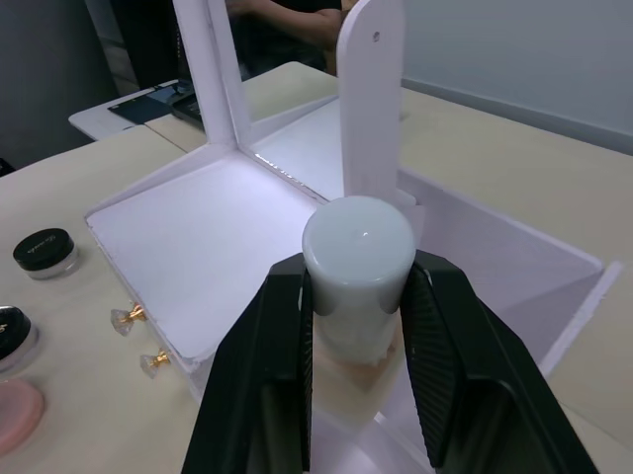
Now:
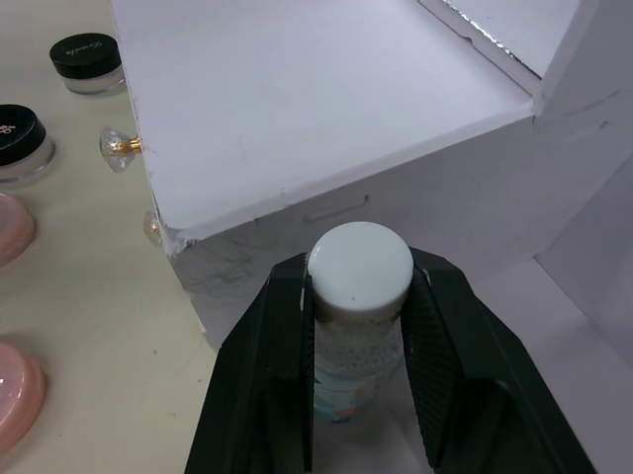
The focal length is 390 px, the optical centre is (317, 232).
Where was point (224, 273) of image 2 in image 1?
hidden
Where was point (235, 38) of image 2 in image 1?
[180, 232]
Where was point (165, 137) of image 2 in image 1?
[163, 309]
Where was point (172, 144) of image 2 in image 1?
[169, 312]
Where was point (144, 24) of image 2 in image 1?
[120, 238]
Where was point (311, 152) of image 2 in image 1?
[247, 293]
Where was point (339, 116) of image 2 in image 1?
[256, 266]
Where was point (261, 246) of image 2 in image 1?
hidden
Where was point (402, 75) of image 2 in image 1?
[283, 230]
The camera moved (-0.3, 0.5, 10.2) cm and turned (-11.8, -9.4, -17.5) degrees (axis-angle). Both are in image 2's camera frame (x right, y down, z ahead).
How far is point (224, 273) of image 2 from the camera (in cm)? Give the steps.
Same point in image 1: hidden, so can't triangulate
Depth by eye ≈ 10.9 cm
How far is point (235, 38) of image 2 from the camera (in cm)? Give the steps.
Same point in image 1: (180, 232)
Lens distortion: small
Without the rotation = (180, 232) rotated by (11.8, 9.4, 17.5) degrees = (263, 122)
Shift in y = 122 - 38 = 84 px
Pixels from centre = 122 - 232 = -110 px
Depth = (focal length * move down - pixels from centre * move ahead) / shift = (390 * 0.5 - (-110) * 10.2) / 84 = (195 - (-1122)) / 84 = 1317 / 84 = 15.7 cm
